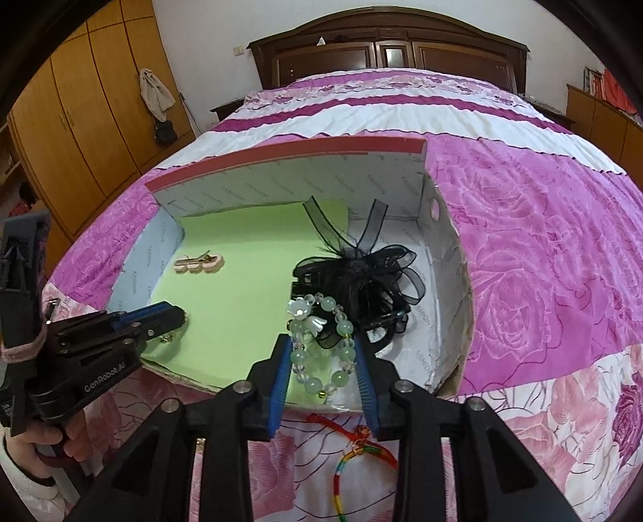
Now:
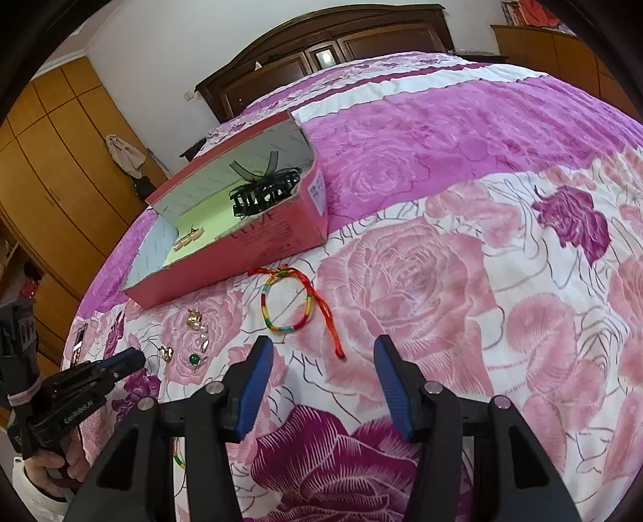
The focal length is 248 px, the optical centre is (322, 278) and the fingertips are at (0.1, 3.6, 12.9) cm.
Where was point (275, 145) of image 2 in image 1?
[374, 180]
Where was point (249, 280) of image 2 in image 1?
[310, 430]
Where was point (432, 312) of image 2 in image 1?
out of view
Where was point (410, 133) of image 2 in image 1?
[541, 238]
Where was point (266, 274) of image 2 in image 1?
[338, 433]
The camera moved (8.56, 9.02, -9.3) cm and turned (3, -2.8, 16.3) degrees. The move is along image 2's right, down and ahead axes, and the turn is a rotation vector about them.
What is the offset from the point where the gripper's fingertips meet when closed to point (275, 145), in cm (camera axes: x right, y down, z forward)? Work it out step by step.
Same point in image 1: (374, 180)
Lens distortion: too large to triangulate
Depth by eye ≈ 27.4 cm
Right of the camera ≈ -5.9 cm
Down from the camera ≈ -16.7 cm
Offset = (right, down, depth) - fingertips = (-5.9, -16.7, 27.4) - (0.1, 3.6, 12.9) = (-6.0, -20.3, 14.5) cm
Is that point where the fingertips would close? no
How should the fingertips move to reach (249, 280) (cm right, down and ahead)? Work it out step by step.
Same point in image 1: (310, 430)
Lens distortion: too large to triangulate
Depth by eye ≈ 20.8 cm
Right of the camera ≈ -6.3 cm
Down from the camera ≈ 0.2 cm
Offset = (right, down, depth) - fingertips = (-6.3, 0.2, 20.8) - (0.1, 3.6, 12.9) = (-6.4, -3.4, 7.9) cm
Is that point where the fingertips would close? no
